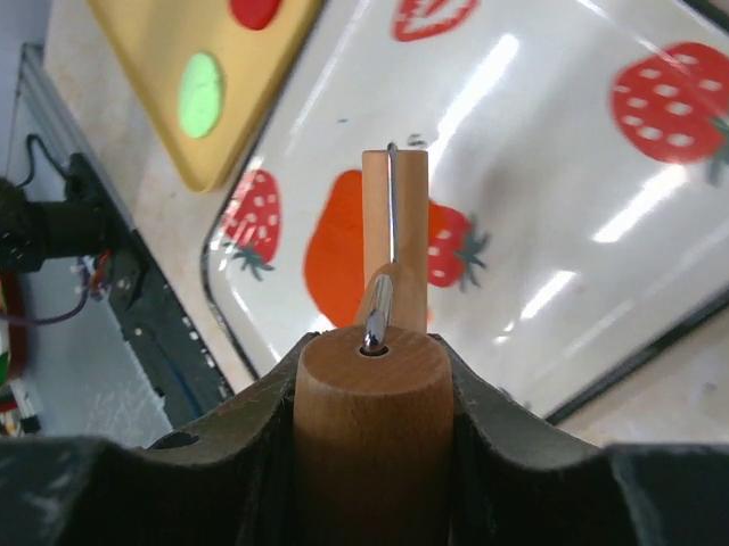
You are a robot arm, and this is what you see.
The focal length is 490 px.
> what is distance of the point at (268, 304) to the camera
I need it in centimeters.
39.3 cm.
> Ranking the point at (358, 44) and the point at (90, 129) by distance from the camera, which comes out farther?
The point at (90, 129).
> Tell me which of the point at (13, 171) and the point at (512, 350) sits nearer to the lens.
The point at (512, 350).
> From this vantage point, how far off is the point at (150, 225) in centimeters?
51.4 cm.
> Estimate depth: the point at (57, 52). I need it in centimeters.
61.6 cm.
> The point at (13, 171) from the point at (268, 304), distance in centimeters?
63.5 cm.
